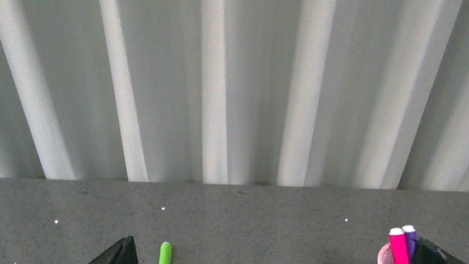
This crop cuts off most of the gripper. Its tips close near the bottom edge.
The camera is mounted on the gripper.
**For alignment with the purple pen seen at (408, 231), is a left correction of the hand required? (Y/N)**
N

**Estimate how much forward motion is left before the fingertips draw level with the purple pen seen at (408, 231). No need to be exact. Tell me briefly.**
20cm.

